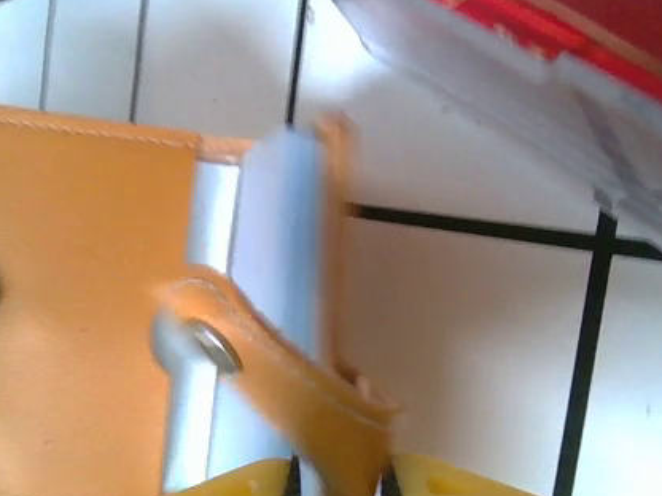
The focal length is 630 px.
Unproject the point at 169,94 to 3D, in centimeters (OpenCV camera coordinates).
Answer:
(-6.3, -5.9, 24.3)

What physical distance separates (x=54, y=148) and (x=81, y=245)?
0.025m

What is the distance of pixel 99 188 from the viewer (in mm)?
156

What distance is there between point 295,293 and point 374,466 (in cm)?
3.4

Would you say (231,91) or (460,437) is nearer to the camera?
(460,437)

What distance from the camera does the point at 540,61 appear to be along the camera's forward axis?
0.096 meters

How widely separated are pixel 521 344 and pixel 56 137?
120 mm

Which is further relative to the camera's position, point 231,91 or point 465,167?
point 231,91

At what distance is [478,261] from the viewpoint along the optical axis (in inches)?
5.75

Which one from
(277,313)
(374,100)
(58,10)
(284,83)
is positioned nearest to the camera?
(277,313)

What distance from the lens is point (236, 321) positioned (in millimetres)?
102

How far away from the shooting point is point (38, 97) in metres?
0.335

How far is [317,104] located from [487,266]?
74 millimetres

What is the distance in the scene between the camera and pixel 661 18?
0.073m

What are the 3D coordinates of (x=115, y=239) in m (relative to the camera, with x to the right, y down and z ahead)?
(-0.054, -0.002, 0.157)

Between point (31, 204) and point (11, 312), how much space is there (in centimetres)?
2.8

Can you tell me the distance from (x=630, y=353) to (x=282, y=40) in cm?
13.6

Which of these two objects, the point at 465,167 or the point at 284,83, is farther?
the point at 284,83

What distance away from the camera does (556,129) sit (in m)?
0.117

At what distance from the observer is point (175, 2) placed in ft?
0.794

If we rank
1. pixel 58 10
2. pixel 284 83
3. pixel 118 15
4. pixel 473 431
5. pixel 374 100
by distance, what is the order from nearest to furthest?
pixel 473 431
pixel 374 100
pixel 284 83
pixel 118 15
pixel 58 10

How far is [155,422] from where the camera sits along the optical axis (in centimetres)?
16.3

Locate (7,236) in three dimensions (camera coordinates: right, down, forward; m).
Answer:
(-0.080, -0.003, 0.154)
